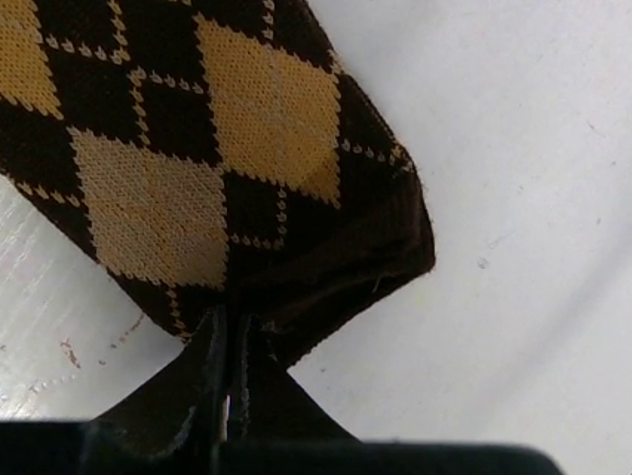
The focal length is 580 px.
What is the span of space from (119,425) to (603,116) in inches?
6.83

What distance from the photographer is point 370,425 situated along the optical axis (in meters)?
0.191

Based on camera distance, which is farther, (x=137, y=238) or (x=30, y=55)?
(x=137, y=238)

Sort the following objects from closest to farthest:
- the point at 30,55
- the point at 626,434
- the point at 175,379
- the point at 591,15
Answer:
the point at 175,379 < the point at 30,55 < the point at 591,15 < the point at 626,434

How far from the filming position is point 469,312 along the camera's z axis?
0.630ft

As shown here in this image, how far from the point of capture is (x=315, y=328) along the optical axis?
161 millimetres

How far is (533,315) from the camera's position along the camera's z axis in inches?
8.01

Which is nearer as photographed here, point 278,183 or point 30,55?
point 30,55

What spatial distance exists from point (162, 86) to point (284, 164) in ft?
0.112

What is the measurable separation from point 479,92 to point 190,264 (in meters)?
0.094

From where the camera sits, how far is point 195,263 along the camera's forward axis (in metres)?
0.145

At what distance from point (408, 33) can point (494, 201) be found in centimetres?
5.9

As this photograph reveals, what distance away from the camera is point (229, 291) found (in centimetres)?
15.0

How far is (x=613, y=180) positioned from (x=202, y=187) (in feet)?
0.451

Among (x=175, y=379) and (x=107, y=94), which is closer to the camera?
(x=175, y=379)

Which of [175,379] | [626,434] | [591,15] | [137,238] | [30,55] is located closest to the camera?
[175,379]

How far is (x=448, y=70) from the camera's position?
0.535 ft

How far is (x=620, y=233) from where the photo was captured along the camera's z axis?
0.208m

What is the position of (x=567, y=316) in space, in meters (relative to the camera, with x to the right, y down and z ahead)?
(0.087, 0.028, 0.210)

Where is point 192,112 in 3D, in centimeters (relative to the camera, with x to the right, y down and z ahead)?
(-2.9, -2.9, 13.3)

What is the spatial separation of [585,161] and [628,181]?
0.021 metres

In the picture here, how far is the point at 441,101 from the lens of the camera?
6.50 inches

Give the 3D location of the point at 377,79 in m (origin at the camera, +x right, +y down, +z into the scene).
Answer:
(0.016, -0.041, 0.156)
